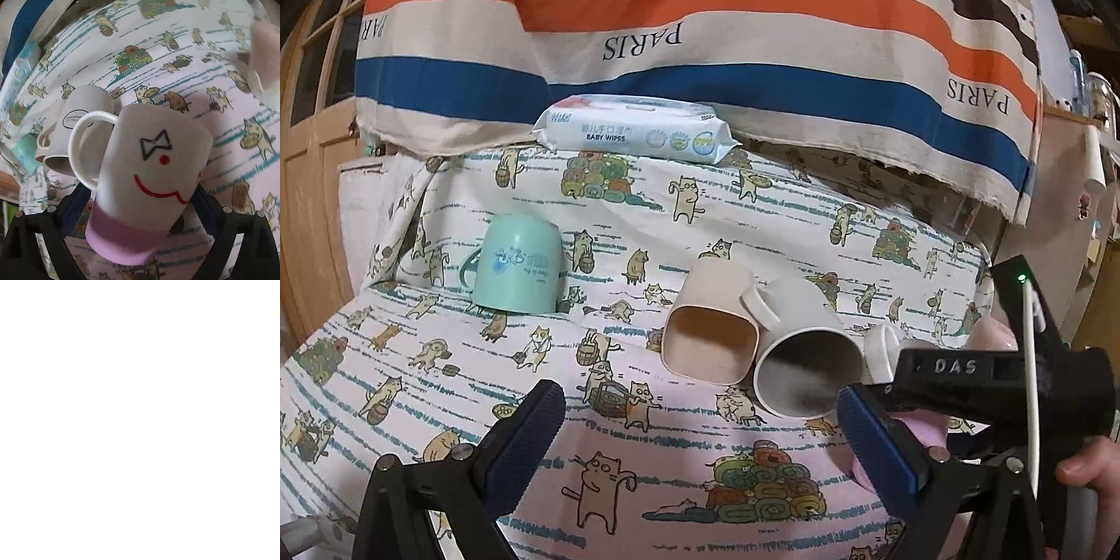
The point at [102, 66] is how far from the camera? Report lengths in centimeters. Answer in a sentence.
The point at [102, 66] appears at a camera distance of 23.1 centimetres.
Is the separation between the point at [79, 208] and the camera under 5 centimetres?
No
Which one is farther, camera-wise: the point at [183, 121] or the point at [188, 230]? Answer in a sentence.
Ranking the point at [183, 121] and the point at [188, 230] by depth, the farther comes out as the point at [188, 230].
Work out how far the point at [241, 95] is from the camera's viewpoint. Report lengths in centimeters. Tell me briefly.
The point at [241, 95] is at a depth of 12.4 centimetres.
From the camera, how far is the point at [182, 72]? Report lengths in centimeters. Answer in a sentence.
The photo places the point at [182, 72] at a depth of 18.6 centimetres.
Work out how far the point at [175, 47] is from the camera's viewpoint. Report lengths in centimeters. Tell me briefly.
The point at [175, 47] sits 22.4 centimetres from the camera.
